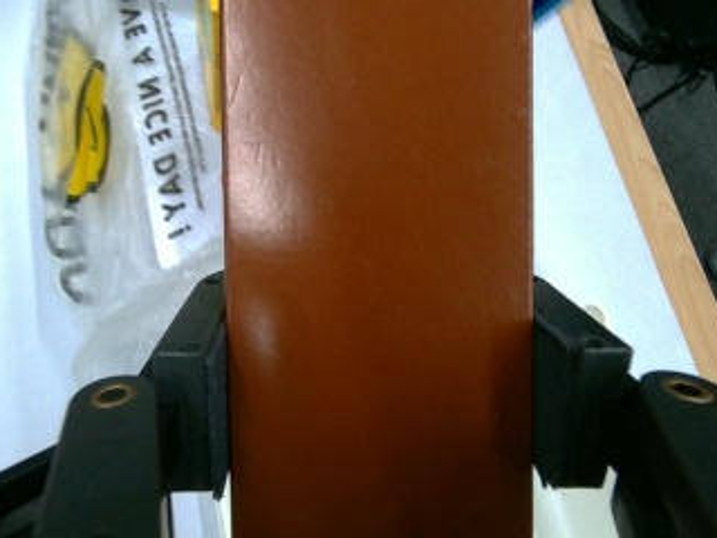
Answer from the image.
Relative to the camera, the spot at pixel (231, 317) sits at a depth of 7.6 centimetres.
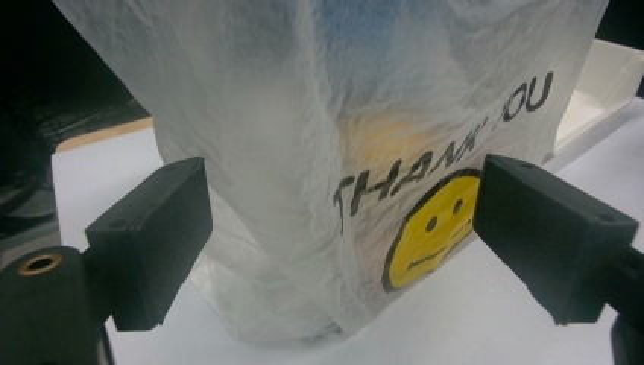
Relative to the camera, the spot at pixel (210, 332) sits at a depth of 24.2 centimetres.
